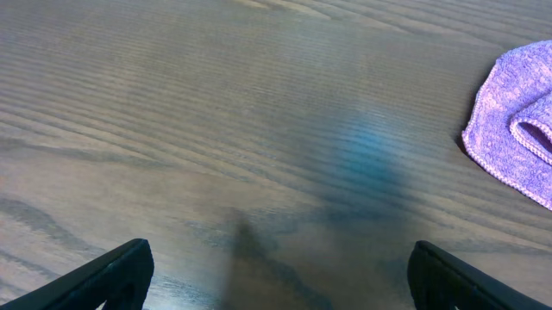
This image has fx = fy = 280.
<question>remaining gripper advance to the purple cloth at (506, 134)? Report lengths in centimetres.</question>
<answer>12 centimetres</answer>
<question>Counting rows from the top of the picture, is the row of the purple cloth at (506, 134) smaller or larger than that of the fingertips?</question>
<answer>Smaller</answer>
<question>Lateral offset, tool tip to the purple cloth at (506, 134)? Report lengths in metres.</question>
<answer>Right 0.17 metres</answer>
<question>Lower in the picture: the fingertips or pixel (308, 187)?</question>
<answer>The fingertips</answer>
